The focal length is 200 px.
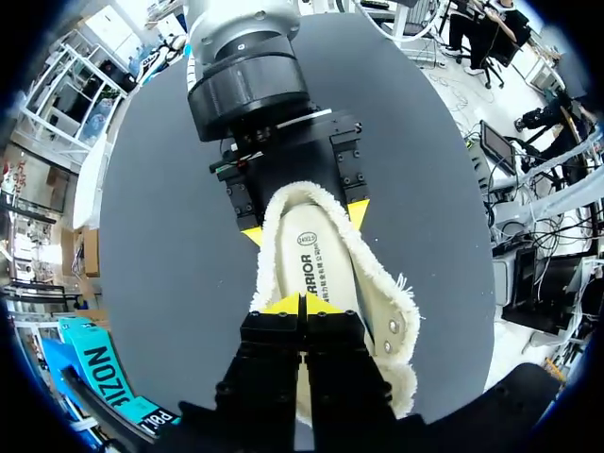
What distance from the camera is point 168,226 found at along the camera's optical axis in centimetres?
22.8

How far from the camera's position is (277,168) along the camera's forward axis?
0.215 metres

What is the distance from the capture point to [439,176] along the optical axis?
0.616 ft

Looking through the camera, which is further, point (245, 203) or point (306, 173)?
point (306, 173)

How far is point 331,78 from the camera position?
22.9 cm

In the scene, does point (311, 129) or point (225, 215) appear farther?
point (225, 215)

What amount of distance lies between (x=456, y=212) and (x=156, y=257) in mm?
391

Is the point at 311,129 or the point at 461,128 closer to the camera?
the point at 311,129

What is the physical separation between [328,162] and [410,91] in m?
0.176

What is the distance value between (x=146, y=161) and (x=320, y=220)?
1.067 feet

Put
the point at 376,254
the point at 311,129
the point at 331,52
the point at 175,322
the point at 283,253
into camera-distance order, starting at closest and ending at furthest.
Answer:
1. the point at 311,129
2. the point at 283,253
3. the point at 376,254
4. the point at 175,322
5. the point at 331,52

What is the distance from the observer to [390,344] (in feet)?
0.304

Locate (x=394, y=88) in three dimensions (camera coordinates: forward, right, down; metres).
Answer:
(0.214, 0.127, -0.189)

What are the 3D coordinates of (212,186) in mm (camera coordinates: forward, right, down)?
(225, -112, -44)

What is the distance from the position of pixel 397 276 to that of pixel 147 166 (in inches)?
15.84

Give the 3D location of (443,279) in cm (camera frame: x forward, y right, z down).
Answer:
(17.0, 14.9, 6.2)

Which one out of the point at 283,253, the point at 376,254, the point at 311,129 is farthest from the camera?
the point at 376,254

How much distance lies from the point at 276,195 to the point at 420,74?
30.8 centimetres

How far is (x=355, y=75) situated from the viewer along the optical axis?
226 mm

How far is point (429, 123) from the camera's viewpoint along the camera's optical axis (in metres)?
0.199

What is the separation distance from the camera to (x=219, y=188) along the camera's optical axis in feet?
0.733

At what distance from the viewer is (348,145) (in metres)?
0.146

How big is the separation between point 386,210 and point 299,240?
0.310 ft
